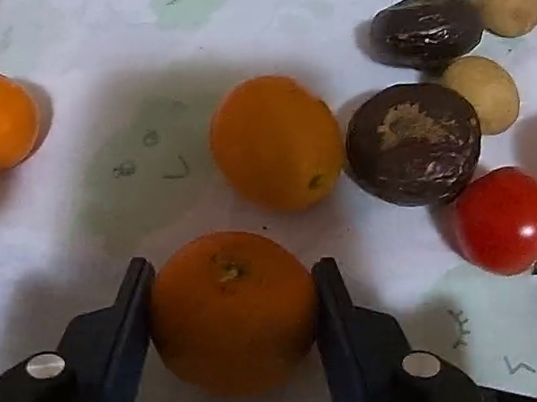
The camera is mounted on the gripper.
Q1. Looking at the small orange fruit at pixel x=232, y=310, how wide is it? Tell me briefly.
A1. About 3.5 cm, judging by the image.

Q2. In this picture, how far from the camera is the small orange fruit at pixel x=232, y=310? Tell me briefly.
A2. Around 9.6 cm.

